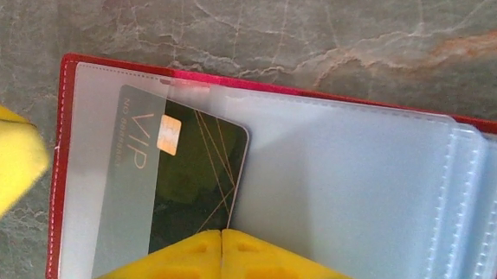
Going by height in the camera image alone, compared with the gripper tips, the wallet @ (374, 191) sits higher.
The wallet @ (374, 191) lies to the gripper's right.
